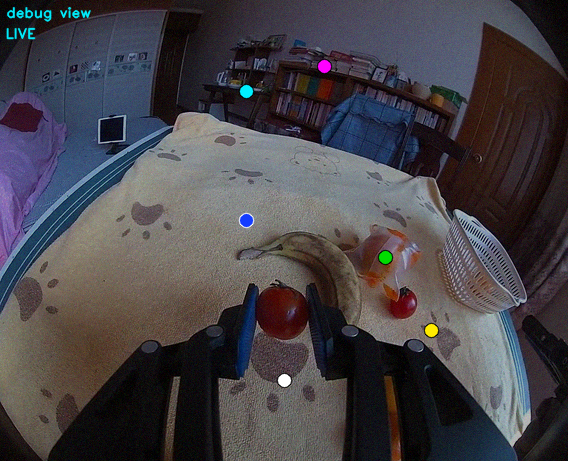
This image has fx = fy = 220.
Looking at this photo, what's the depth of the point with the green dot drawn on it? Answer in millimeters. 188mm
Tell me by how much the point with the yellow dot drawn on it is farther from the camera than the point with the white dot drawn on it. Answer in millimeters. 50mm
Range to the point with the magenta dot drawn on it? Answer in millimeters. 1353mm
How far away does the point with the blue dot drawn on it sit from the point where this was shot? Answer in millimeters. 238mm
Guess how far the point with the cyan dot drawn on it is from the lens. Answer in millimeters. 1780mm
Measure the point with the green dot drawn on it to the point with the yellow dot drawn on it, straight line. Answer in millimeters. 104mm
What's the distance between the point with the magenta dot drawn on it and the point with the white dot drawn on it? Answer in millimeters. 1930mm
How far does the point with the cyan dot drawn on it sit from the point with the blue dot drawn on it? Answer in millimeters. 2086mm
